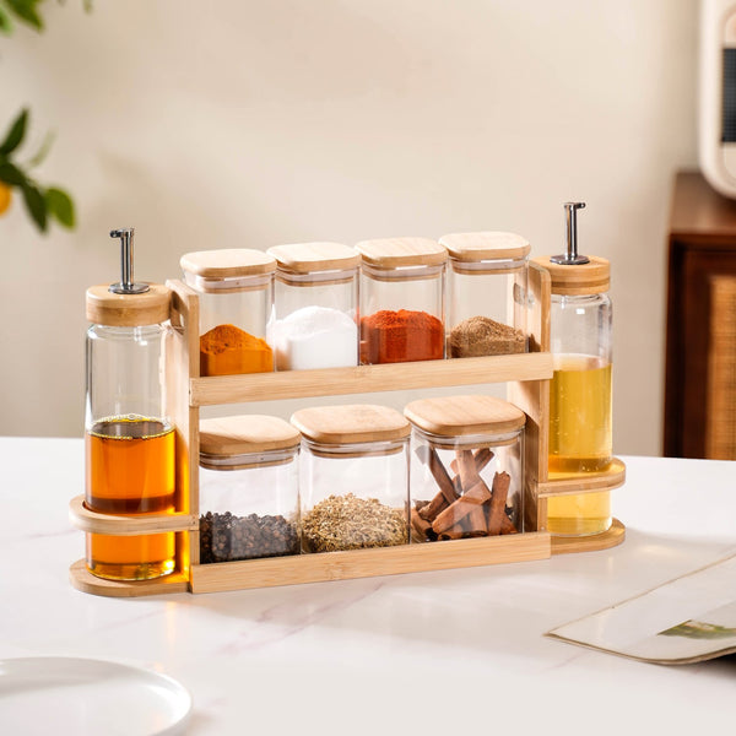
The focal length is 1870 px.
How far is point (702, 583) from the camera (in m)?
1.307
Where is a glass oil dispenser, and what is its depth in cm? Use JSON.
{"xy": [129, 422], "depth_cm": 128.9}
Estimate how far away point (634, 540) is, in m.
1.403
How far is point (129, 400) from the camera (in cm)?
129.1
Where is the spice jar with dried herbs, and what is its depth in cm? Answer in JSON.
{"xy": [353, 477], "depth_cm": 131.9}
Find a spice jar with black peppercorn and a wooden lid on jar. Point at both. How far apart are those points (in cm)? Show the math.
Spice jar with black peppercorn: at (248, 488), depth ≈ 129.7 cm
Wooden lid on jar: at (351, 423), depth ≈ 132.0 cm
Gap across the image ≈ 8.4 cm
Depth gap = 132.0 - 129.7 = 2.3 cm
Total distance = √(gap across the image² + depth gap²) = √(8.4² + 2.3²) = 8.7 cm
